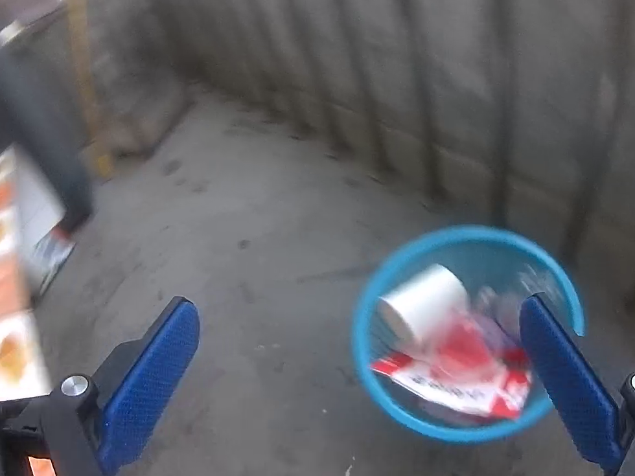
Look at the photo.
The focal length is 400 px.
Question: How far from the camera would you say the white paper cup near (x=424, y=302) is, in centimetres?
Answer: The white paper cup near (x=424, y=302) sits about 41.2 centimetres away.

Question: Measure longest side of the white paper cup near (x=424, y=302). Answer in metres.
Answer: I'd guess 0.092 metres.

